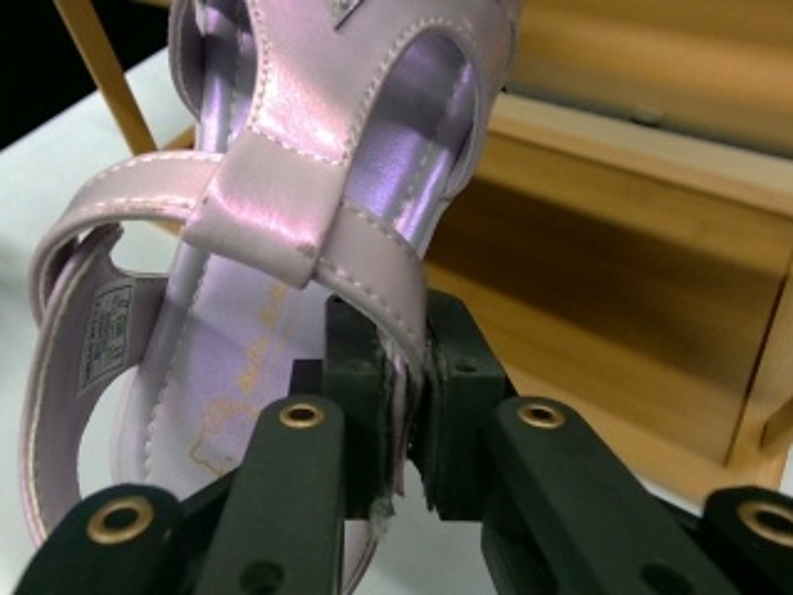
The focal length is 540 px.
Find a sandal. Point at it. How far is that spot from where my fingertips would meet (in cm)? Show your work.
Where the fingertips would meet: at (386, 328), depth ≈ 11.2 cm
Sandal: at (338, 90), depth ≈ 8.0 cm
Ahead = object depth − fingertip depth = 8.0 − 11.2 = -3.2 cm
Right of the fingertips ≈ -1.0 cm
Down from the fingertips ≈ -3.7 cm
Total distance = √(ahead² + right² + down²) = √((-3.2)² + (-1.0)² + (-3.7)²) = 5.0 cm
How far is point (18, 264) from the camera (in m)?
0.402
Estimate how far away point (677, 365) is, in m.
0.279
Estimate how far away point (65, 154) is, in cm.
48.8
